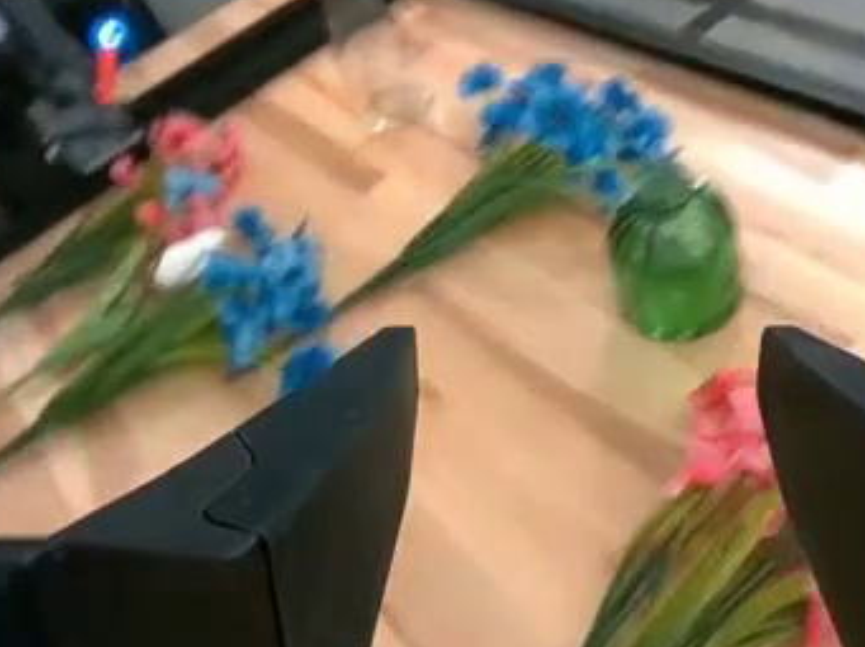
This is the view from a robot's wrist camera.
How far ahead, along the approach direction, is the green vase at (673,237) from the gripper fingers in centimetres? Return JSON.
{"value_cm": 26.0}

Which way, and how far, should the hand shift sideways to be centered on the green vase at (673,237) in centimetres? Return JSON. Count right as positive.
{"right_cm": 5.5}

